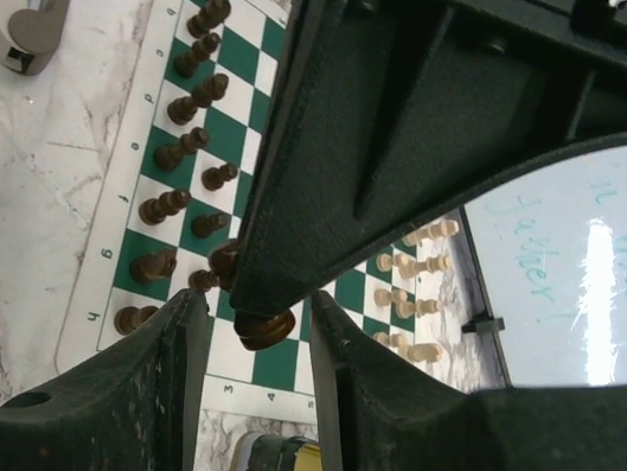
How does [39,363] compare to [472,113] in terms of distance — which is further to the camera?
[39,363]

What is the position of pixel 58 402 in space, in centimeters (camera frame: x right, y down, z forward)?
(-3.4, 2.2, 6.6)

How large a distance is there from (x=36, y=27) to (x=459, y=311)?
0.47 m

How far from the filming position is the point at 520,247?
1.806ft

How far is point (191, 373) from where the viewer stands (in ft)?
0.37

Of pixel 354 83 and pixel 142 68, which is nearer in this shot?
pixel 354 83

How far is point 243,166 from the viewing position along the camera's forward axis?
38.2 centimetres

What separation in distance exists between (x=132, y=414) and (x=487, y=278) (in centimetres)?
52.8

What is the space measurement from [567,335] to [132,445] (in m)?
0.56

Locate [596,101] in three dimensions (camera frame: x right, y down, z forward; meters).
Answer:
(0.062, -0.029, 0.117)

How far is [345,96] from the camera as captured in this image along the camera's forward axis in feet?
0.36

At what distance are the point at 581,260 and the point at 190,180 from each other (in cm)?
41.2

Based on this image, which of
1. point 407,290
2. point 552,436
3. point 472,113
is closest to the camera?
point 552,436

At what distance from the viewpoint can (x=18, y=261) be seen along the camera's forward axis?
0.26 m

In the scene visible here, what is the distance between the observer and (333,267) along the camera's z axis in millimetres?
123

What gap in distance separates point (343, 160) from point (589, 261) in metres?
0.51

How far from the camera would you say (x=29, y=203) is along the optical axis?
0.27 m

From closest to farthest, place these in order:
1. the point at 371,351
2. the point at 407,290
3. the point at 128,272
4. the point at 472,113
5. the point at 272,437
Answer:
the point at 371,351 → the point at 472,113 → the point at 128,272 → the point at 272,437 → the point at 407,290

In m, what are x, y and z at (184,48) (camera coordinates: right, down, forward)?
(-0.093, -0.135, 0.362)

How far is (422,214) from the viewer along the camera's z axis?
122mm

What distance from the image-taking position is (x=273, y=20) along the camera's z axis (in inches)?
17.21

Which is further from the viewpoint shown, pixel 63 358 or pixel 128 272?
pixel 128 272

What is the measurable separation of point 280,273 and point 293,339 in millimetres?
268
